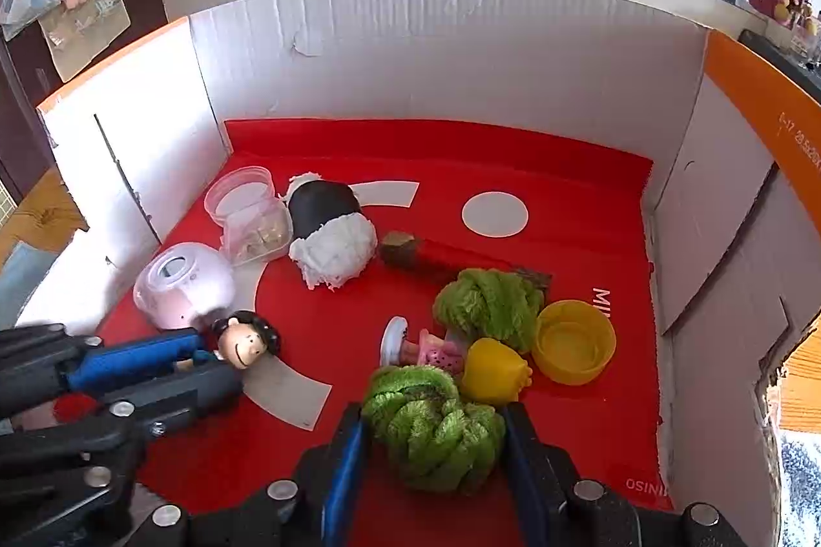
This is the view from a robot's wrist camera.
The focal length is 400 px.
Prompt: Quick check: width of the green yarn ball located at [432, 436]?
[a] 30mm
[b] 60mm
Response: a

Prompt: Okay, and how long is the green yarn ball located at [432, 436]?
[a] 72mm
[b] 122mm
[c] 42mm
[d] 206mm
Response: c

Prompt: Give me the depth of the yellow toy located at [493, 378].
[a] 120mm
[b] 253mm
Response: a

